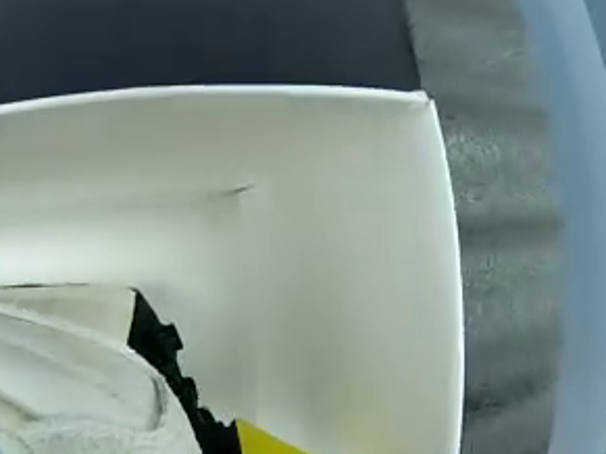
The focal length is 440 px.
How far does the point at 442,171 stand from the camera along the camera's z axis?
7.0 centimetres

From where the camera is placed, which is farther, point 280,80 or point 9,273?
point 280,80

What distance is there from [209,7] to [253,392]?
0.19 m

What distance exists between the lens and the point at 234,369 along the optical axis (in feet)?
0.64

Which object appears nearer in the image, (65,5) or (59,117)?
(59,117)

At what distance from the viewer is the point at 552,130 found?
298mm

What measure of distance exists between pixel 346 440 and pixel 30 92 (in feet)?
0.64

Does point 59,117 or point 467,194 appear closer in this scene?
point 59,117

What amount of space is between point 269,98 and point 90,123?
28 millimetres

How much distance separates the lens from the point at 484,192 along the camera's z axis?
260mm

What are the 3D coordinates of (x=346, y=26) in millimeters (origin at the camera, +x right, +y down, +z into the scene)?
(29, -112, 231)

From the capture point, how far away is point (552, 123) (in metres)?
0.30

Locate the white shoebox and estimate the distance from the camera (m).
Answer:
[352,288], 0.106 m

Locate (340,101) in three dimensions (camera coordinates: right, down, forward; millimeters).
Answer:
(6, -20, 67)

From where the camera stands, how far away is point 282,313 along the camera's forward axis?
0.535ft

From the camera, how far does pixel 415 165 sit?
0.248ft

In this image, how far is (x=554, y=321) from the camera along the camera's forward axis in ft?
0.95

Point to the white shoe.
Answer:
[80,450]

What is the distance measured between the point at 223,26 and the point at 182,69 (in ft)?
0.11
